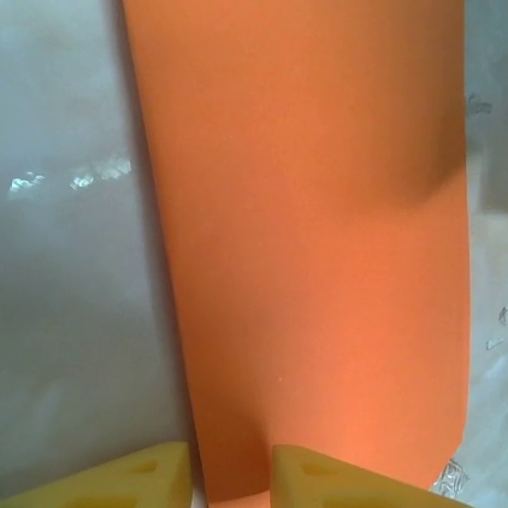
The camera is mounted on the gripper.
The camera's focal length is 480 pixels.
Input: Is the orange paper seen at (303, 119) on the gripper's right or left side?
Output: right
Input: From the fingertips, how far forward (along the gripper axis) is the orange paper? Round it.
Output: 0.03 m
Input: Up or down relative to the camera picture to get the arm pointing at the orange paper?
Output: up
